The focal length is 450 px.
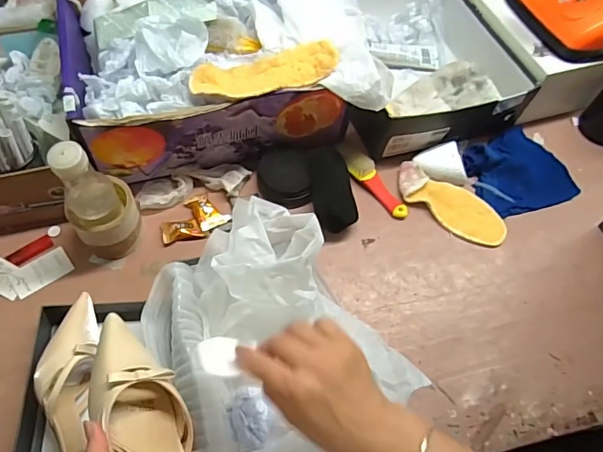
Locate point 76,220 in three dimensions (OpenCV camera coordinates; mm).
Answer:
(-292, -7, 558)

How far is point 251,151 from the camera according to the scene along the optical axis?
27.91 inches

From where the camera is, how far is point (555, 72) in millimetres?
732

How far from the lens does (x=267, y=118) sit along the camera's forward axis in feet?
2.151

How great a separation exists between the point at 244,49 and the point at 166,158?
19.5 cm

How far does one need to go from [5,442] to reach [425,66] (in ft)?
2.806

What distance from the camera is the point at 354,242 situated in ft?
2.209

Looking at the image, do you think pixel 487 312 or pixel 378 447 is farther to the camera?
pixel 487 312

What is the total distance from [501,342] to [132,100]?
1.899 feet

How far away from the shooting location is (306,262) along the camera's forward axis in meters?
0.444

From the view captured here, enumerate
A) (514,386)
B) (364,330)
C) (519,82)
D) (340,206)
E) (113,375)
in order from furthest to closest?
(519,82) → (340,206) → (514,386) → (364,330) → (113,375)

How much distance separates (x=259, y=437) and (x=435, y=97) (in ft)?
1.987

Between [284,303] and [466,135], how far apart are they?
0.452 metres

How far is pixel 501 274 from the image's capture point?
0.678 metres

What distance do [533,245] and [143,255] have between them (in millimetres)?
562

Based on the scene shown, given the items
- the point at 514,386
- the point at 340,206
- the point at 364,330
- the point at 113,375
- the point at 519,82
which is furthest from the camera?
the point at 519,82

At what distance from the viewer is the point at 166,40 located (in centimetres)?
61.8

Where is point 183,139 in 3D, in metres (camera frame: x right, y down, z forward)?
(-0.170, -0.121, 0.635)

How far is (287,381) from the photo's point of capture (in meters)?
0.329

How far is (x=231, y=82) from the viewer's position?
24.20 inches

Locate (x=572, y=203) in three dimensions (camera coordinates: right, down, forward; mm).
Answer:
(407, -32, 739)

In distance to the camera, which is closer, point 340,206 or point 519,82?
point 340,206

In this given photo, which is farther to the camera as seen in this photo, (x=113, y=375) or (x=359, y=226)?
(x=359, y=226)
